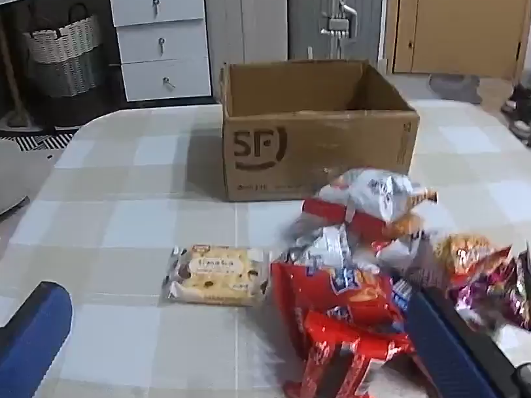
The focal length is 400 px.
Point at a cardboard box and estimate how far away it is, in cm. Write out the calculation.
Pixel: (299, 121)
Opposite edges: (223, 133), (417, 125)
Size in pixels = sqrt((417 - 223)^2 + (133 - 125)^2) = 194 px
True size ≈ 22.2 cm
Depth = focal length * true size / size in pixels = 400 * 22.2 / 194 = 45.8 cm
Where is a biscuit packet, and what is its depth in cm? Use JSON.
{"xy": [204, 272], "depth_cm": 37.5}
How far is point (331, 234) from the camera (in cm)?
35.1
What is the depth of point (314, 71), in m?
0.572
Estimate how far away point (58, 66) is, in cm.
161.0
